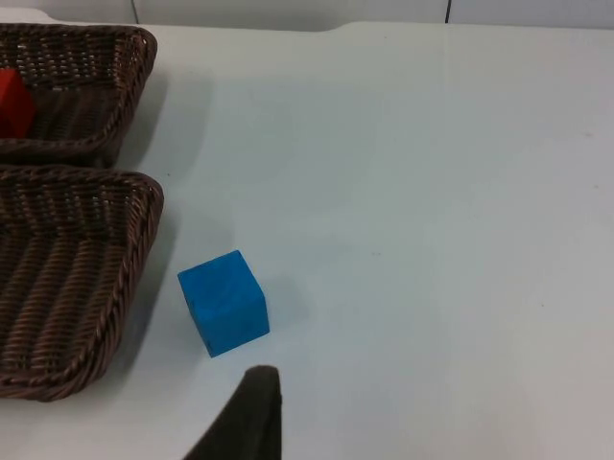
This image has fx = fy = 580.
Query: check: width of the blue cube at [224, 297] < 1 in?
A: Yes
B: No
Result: B: No
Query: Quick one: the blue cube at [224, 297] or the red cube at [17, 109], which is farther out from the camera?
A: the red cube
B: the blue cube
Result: A: the red cube
